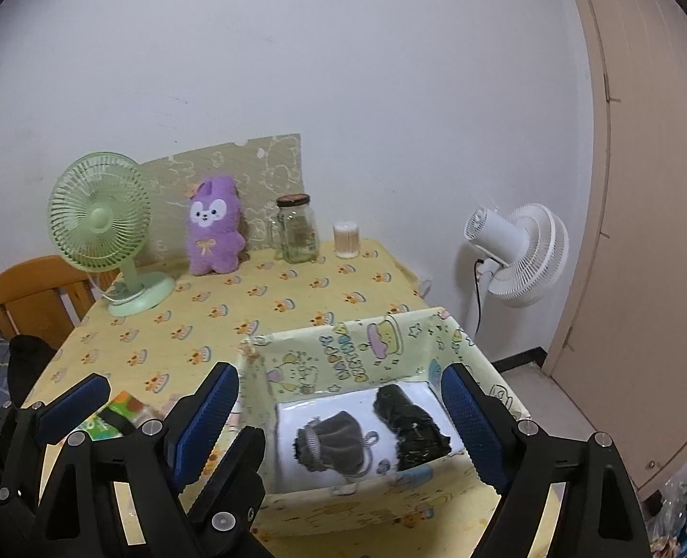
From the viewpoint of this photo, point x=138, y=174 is 40.1 cm away.
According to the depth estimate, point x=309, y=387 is 27.8 cm from the camera.
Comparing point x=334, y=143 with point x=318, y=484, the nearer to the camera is point x=318, y=484.
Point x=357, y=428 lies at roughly 22.7 cm from the camera.
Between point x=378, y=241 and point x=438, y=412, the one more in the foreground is point x=438, y=412.
